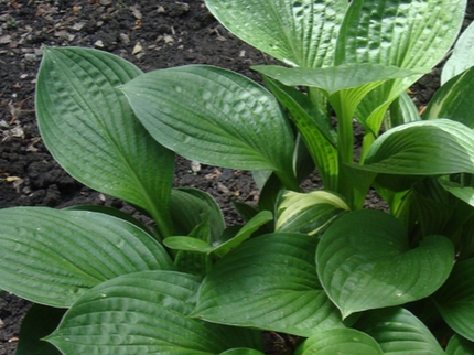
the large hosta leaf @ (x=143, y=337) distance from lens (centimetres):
108.9
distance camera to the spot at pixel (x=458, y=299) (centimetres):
118.5
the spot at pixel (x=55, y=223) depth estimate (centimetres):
116.1
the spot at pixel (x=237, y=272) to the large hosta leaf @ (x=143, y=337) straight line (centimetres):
11.3
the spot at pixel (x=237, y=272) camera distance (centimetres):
112.0
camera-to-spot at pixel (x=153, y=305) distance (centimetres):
110.8
